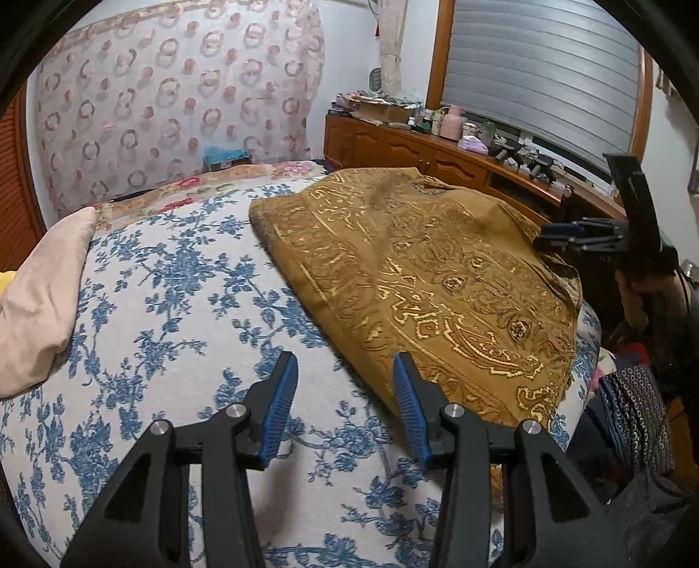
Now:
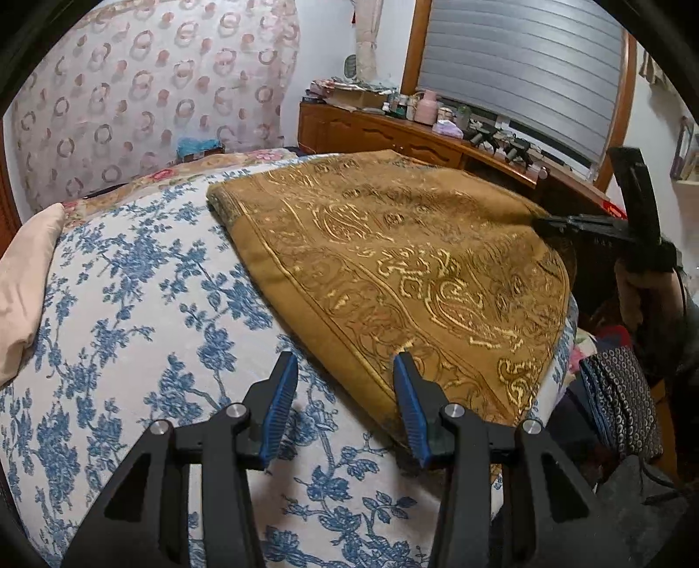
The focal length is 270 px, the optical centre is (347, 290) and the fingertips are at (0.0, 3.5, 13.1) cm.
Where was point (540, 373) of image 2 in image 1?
[557, 397]
